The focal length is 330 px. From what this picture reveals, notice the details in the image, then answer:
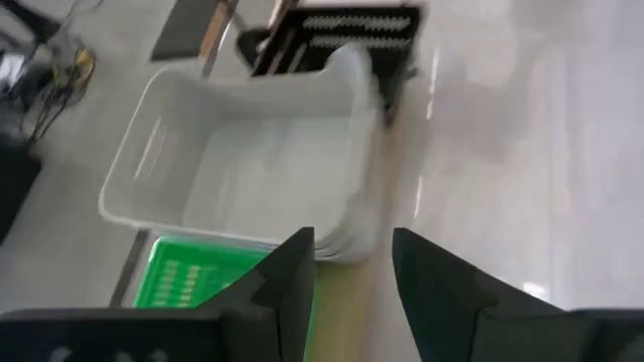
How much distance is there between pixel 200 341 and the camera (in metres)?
0.04

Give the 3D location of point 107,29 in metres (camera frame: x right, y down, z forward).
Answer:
(-1.621, -1.154, 2.402)

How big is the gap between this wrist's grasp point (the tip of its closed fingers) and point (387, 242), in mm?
229

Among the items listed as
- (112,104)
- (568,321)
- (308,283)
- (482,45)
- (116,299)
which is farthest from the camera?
(112,104)

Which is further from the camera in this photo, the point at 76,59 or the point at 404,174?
the point at 76,59

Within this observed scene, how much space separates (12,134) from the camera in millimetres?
2128

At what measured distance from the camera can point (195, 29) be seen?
1838 millimetres

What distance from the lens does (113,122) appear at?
76.87 inches

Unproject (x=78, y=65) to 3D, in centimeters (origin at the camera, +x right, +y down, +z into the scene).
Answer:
(-178.1, -85.9, 233.5)

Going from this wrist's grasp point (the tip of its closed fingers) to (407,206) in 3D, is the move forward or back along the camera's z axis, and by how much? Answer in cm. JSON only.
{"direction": "forward", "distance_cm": 22.5}

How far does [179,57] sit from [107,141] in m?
0.66

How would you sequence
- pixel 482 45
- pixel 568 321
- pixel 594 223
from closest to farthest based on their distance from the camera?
pixel 568 321
pixel 594 223
pixel 482 45

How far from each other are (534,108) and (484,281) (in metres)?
0.33

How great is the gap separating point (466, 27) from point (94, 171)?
209.4cm

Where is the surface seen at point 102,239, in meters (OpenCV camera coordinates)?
(-1.124, 0.281, 1.631)

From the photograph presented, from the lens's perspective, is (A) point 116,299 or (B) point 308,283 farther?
(A) point 116,299

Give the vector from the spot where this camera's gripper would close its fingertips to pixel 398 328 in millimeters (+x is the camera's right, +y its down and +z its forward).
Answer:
(58, 113, 188)

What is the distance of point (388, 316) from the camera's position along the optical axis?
303mm

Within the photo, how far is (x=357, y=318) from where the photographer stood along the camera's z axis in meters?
0.31

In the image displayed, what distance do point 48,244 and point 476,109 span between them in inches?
87.62

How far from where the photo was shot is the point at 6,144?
1924 mm

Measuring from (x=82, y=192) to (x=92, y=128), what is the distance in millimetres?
447

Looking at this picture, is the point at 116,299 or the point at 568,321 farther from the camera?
the point at 116,299

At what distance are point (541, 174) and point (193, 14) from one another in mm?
2115

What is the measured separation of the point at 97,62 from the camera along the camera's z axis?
89.84 inches

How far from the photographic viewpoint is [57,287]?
5.316 ft

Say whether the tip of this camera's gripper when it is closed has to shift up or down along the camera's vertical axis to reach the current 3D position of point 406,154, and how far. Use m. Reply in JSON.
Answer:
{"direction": "up", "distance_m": 0.052}
